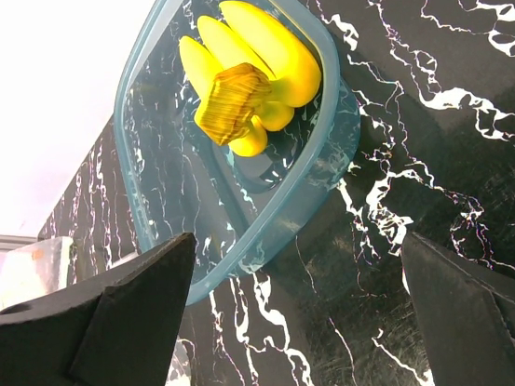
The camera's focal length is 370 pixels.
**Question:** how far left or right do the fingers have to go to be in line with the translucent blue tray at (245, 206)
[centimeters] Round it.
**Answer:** Something like 6 centimeters to the left.

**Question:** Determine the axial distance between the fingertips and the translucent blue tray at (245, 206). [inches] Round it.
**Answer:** Still 6 inches.

